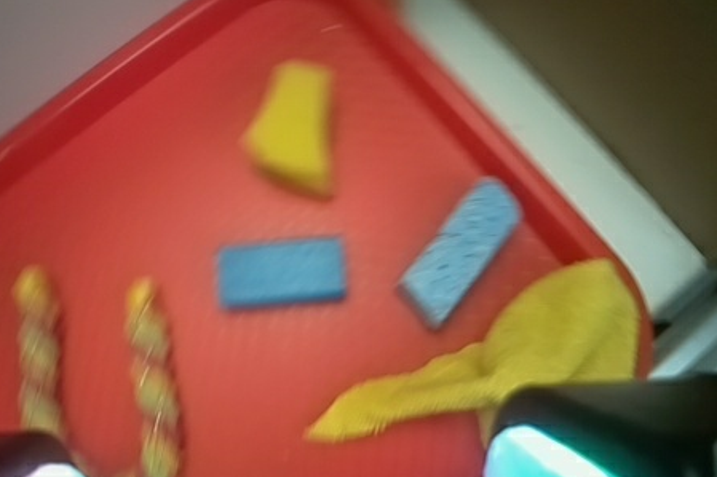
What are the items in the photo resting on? They are resting on a red tray with a raised rim.
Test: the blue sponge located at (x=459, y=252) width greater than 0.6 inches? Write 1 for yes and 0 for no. 1
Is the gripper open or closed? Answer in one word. Open
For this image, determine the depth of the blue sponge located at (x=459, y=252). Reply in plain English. Roughly 10 inches.
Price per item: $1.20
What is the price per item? $1.20 per item
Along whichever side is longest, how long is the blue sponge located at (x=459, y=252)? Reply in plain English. Maybe 3 inches.
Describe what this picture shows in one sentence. A slightly blurry view from above of a red tray holding two blue blocks, a yellow block, a yellow cloth and two twisted yellowish strands, with dark gripper tips at the bottom edge.
